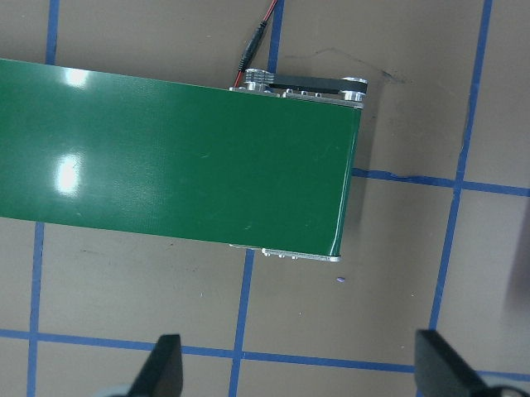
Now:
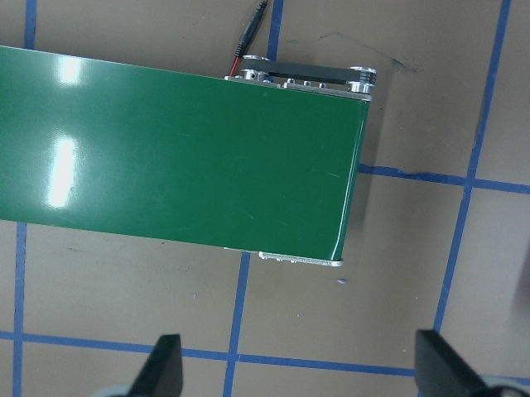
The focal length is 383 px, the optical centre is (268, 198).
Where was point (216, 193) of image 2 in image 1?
[222, 195]
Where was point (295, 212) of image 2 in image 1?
[295, 212]
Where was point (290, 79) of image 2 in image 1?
[288, 90]
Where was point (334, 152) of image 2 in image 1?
[330, 155]
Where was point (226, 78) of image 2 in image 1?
[230, 89]
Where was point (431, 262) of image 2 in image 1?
[425, 261]
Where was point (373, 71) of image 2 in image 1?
[364, 81]
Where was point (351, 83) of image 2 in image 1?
[344, 93]
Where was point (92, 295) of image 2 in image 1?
[104, 295]
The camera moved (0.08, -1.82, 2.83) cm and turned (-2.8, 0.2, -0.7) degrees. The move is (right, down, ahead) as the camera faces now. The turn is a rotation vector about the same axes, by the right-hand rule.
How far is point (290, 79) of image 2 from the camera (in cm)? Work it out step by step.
Match in image 1: (288, 90)
Lens distortion: small
Without the rotation = (288, 90) rotated by (2.8, -0.2, 0.7) degrees = (288, 70)
Parallax in y = 70 − 79 = -9 px, too small to triangulate
Estimated depth ≈ 34.2 cm
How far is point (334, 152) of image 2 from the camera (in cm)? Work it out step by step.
Match in image 1: (330, 155)
Lens distortion: small
Without the rotation = (330, 155) rotated by (2.8, -0.2, 0.7) degrees = (330, 137)
Parallax in y = 137 − 152 = -15 px
Pixels from centre = 137 − 198 = -61 px
Depth = (focal length × move down − pixels from centre × move ahead) / parallax = (383 × (-1.82) − (-61) × 2.83) / (-15) = (-697.06 − (-172.63)) / (-15) = -524.43 / (-15) = 35.0 cm
